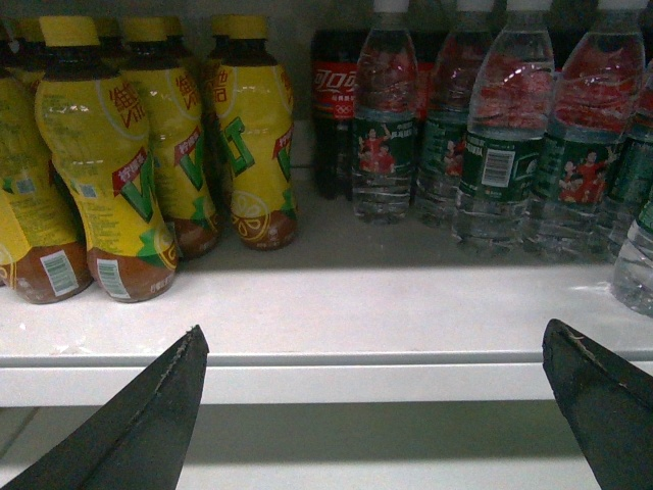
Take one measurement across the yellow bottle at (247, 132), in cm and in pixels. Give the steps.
Real size ≈ 5.9 cm
Edge pixels: (221, 133), (291, 131)
Size in pixels = √((291 − 221)² + (133 − 131)²) = 70 px
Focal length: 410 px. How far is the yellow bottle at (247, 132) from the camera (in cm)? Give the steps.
Distance from the camera = focal length × real size ÷ size in pixels = 410 × 5.9 ÷ 70 = 34.6 cm
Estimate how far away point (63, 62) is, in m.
0.255
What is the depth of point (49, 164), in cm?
29.5
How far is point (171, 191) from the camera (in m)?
0.350
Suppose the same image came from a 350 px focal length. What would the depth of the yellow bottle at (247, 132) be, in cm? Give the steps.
Distance from the camera = focal length × real size ÷ size in pixels = 350 × 5.9 ÷ 70 = 29.5 cm
